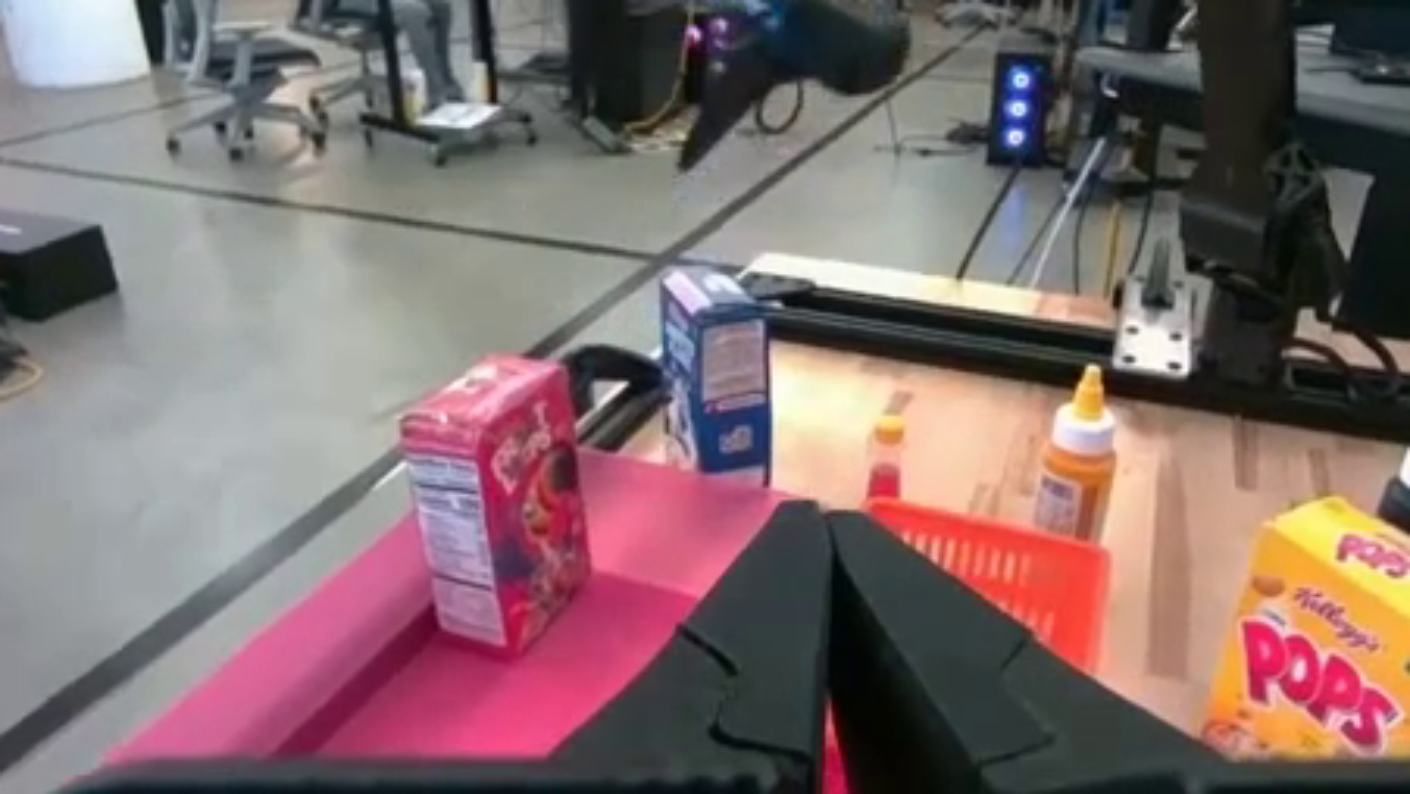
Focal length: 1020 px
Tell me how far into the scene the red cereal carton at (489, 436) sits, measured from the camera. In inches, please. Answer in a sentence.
Measured from the camera, the red cereal carton at (489, 436) is 16.4 in away.

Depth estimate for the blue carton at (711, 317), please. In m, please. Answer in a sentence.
In camera coordinates, the blue carton at (711, 317) has a depth of 0.525 m.

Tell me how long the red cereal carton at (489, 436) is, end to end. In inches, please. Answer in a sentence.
A ruler laid along the red cereal carton at (489, 436) would read about 5.2 in.

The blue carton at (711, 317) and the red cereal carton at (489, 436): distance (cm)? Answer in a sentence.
A string stretched from the blue carton at (711, 317) to the red cereal carton at (489, 436) would measure 15.1 cm.

